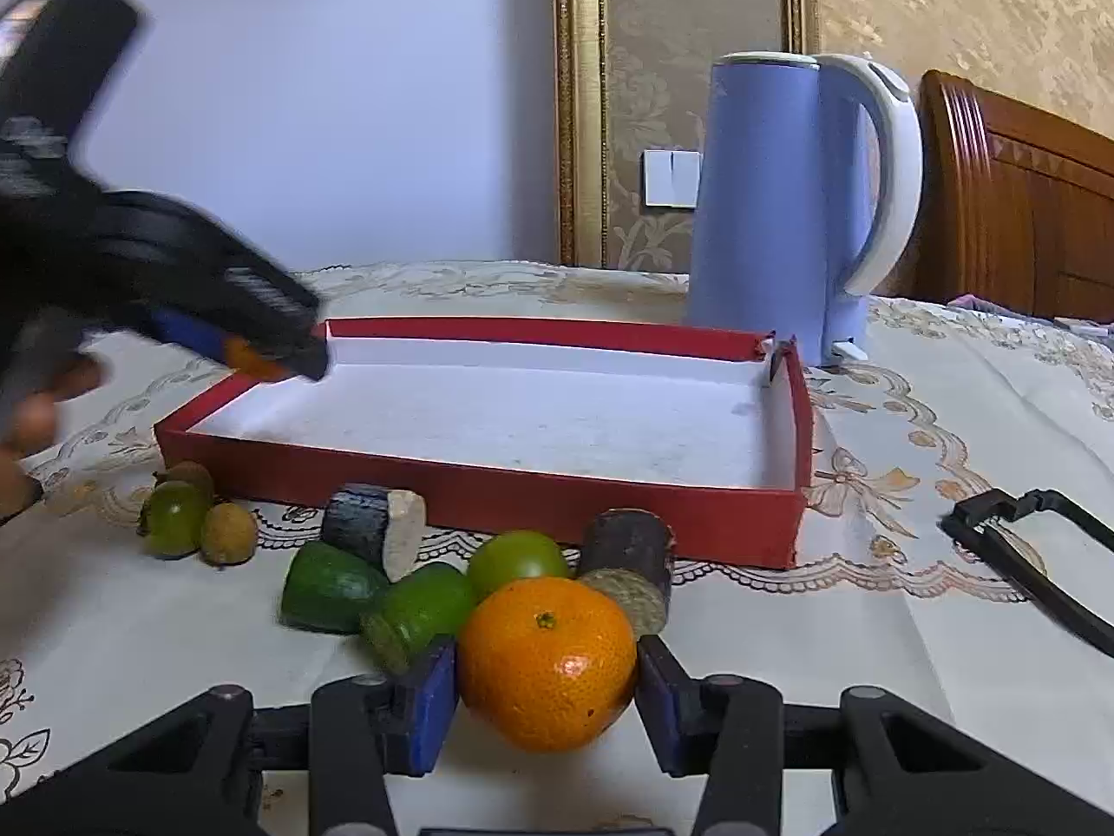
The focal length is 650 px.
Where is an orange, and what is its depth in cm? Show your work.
Position in the image: (546, 654)
Edges: (547, 576), (547, 751)
Size in the image = 751 - 576 = 175 px
Actual size ≈ 3.7 cm
Depth = focal length × actual size / size in the image = 650 × 3.7 / 175 = 13.7 cm
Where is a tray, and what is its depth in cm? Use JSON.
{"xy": [512, 423], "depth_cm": 36.0}
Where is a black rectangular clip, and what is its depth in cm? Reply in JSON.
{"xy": [966, 524], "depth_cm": 26.0}
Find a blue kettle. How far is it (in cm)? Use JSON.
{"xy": [792, 246], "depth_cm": 41.1}
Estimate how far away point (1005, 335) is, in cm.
55.7
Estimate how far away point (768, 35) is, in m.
0.781
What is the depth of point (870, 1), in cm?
76.6
